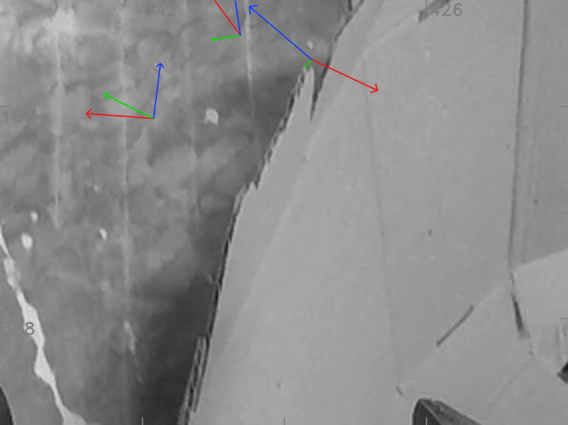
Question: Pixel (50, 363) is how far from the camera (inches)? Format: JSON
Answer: {"value_in": 8.8}

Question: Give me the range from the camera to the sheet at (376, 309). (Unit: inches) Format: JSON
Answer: {"value_in": 12.7}

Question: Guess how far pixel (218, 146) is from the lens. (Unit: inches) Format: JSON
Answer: {"value_in": 12.5}

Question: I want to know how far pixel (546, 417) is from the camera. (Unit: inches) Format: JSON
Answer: {"value_in": 16.4}

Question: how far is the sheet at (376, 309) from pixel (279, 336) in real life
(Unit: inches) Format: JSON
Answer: {"value_in": 4.4}

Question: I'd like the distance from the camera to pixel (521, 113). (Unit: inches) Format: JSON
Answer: {"value_in": 13.8}

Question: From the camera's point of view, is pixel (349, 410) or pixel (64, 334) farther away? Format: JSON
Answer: {"value": "pixel (349, 410)"}

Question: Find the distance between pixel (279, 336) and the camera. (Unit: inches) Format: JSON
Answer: {"value_in": 8.6}

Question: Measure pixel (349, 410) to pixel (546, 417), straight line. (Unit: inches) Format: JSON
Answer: {"value_in": 6.6}

